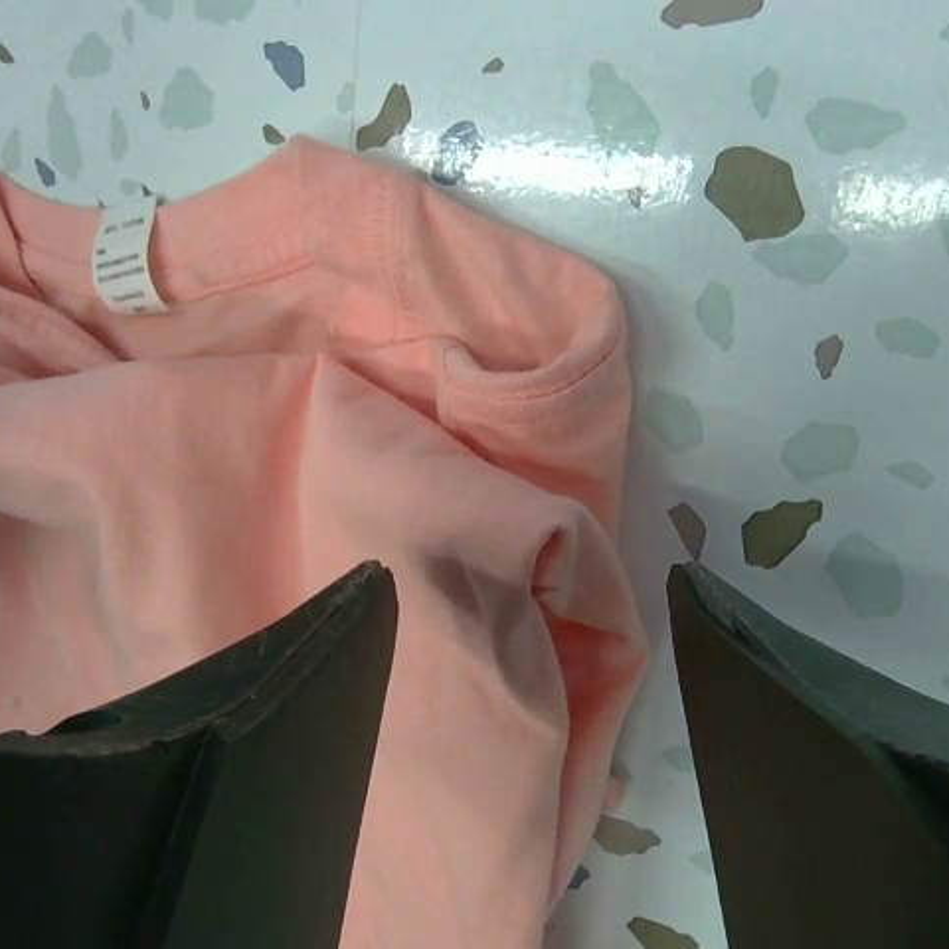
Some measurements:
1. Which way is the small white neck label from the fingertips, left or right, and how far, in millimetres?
left: 121
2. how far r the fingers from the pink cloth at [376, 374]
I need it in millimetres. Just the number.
75
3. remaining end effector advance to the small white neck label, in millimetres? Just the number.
119
